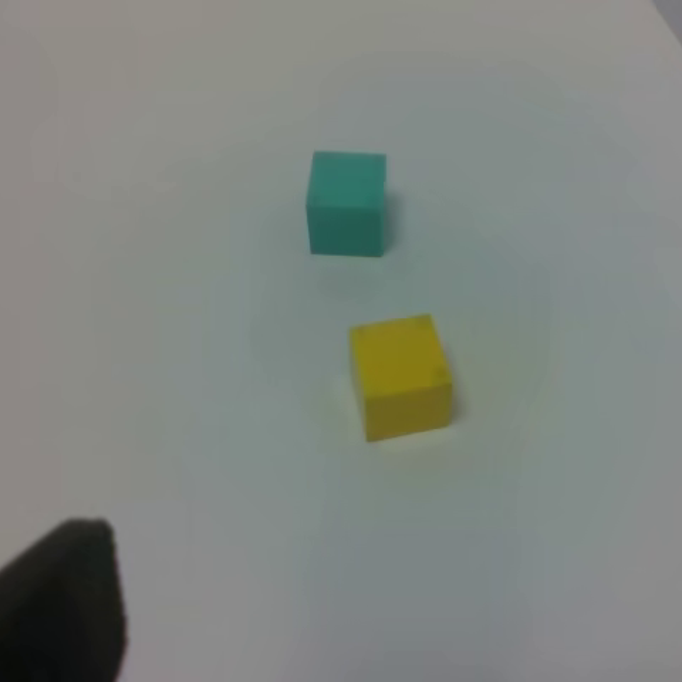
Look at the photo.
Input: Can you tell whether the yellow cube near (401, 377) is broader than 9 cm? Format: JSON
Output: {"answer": false}
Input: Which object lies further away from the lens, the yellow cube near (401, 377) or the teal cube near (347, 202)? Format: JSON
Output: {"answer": "teal cube"}
